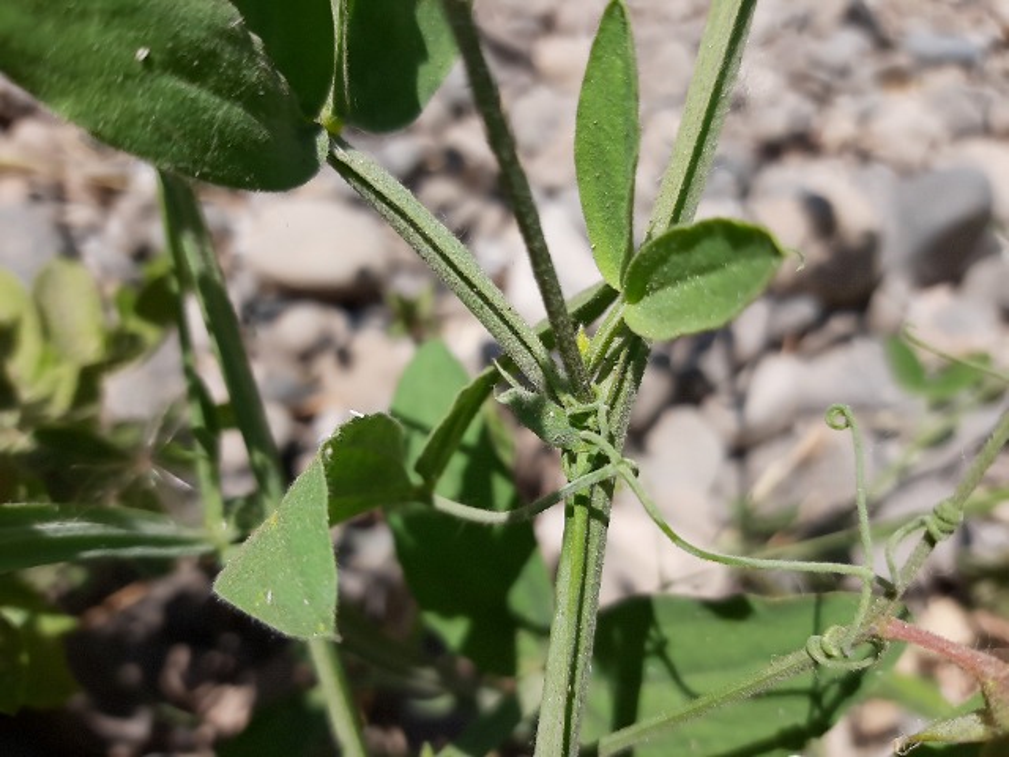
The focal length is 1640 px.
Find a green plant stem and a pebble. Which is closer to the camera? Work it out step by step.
Green plant stem: pixel (221, 328), depth ≈ 16.7 cm
Pebble: pixel (316, 248), depth ≈ 28.1 cm
Comparison: 16.7 < 28.1
Closer: green plant stem
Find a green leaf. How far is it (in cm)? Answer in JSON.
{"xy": [456, 551], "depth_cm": 18.3}
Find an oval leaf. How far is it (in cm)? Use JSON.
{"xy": [289, 565], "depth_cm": 12.9}
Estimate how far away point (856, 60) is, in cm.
32.6
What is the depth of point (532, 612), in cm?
18.4
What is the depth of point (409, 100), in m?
0.149
